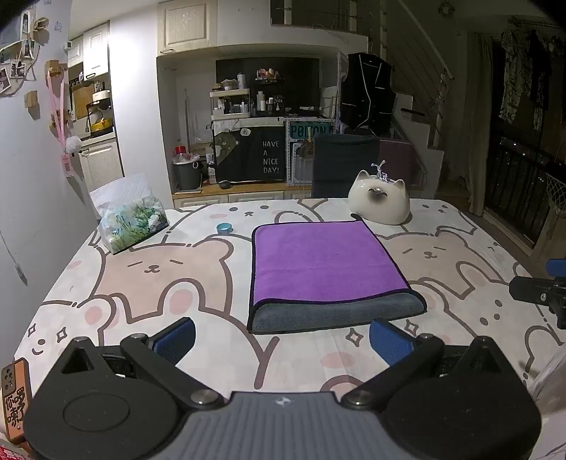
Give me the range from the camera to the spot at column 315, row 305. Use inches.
16.3 inches

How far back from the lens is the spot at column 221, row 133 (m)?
2.003 metres

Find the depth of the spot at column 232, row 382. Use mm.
316 millimetres

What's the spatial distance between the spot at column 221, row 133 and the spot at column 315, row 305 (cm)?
202.7 centimetres

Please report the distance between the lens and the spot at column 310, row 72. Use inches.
79.6 inches

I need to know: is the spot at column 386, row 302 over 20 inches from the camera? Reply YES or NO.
NO

